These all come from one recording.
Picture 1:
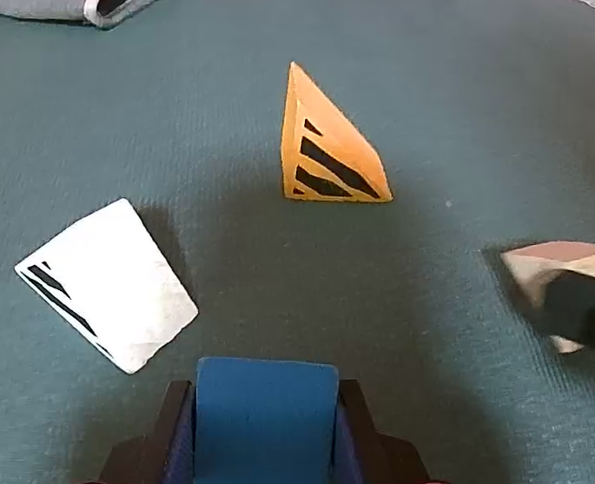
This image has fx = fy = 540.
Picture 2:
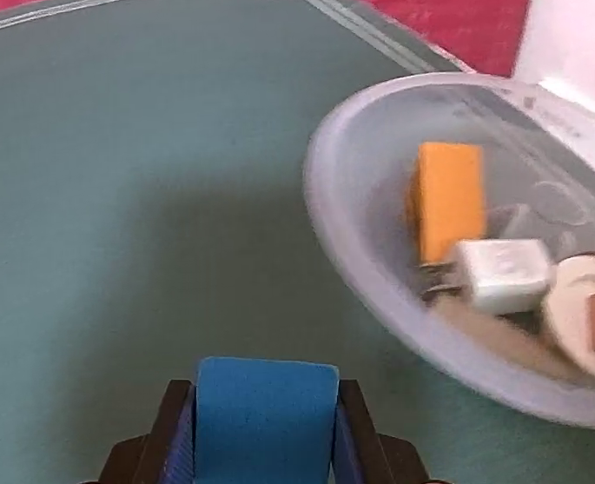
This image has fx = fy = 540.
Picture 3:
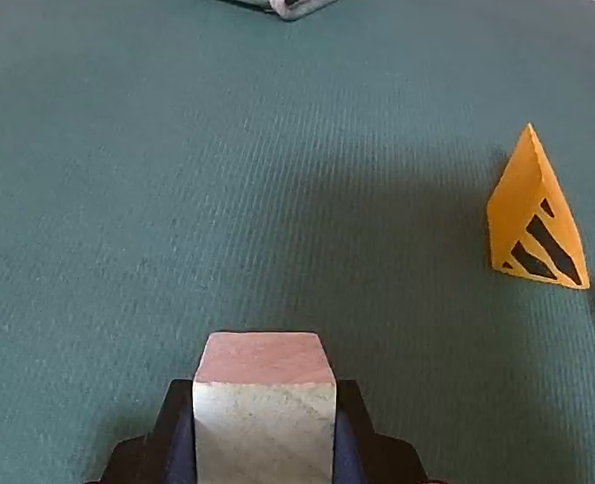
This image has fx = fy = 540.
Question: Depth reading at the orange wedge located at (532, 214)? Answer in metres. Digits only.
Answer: 0.152

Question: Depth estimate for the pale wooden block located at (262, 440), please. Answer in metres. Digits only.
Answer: 0.103

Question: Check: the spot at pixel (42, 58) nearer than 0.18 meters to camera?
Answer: no

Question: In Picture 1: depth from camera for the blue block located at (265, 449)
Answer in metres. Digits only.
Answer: 0.107

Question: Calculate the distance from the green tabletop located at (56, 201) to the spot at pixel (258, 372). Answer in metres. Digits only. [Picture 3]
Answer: 0.104

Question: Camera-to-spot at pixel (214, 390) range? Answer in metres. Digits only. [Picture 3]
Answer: 0.102

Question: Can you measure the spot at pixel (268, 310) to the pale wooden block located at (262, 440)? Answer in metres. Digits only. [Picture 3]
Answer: 0.054

